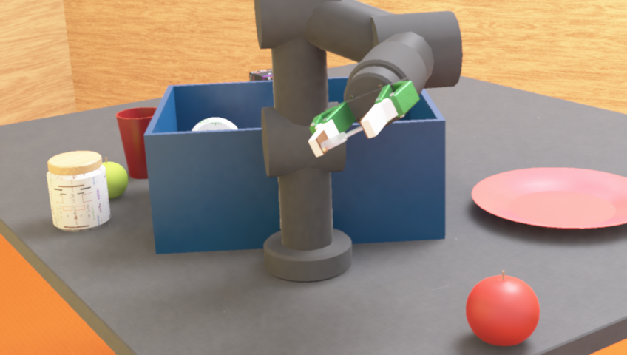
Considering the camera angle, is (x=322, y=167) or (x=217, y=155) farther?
(x=217, y=155)

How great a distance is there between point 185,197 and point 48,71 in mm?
3625

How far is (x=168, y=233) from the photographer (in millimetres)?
1290

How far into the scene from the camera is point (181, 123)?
1.54 metres

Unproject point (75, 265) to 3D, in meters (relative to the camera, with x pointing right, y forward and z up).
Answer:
(-0.321, 1.272, -0.119)

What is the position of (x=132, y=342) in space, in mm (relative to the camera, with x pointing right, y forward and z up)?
(-202, 1057, -185)

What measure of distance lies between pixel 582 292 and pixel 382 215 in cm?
29.2

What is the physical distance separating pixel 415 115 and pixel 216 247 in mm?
395

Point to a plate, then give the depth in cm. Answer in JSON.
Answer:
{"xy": [555, 197], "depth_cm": 143.6}

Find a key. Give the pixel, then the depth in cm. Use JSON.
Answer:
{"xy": [338, 139], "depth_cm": 88.1}

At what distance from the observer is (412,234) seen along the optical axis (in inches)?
51.35

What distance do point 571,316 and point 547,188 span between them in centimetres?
42.9

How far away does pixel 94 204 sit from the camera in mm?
1386

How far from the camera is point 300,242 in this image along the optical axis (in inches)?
47.09

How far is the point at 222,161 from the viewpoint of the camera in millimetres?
1261

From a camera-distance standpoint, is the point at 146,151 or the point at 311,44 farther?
the point at 146,151

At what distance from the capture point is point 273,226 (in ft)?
4.24

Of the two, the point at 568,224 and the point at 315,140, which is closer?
the point at 315,140

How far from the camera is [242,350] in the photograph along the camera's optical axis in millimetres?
1029
